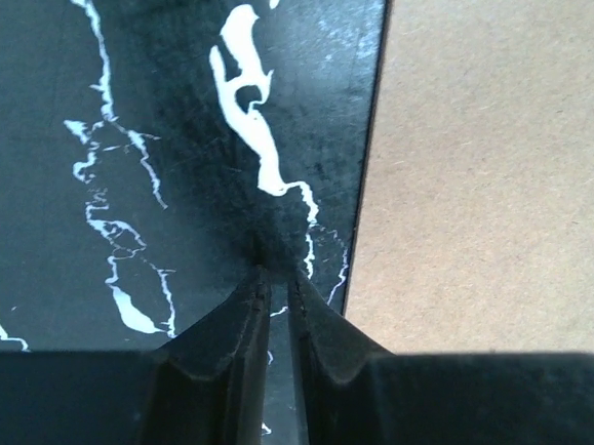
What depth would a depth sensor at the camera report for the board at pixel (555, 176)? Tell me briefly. Estimated at 0.143 m.
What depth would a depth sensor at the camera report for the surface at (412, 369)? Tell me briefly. Estimated at 0.033 m.
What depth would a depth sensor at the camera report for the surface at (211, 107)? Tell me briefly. Estimated at 0.108 m.
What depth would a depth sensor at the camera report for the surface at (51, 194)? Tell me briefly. Estimated at 0.115 m.
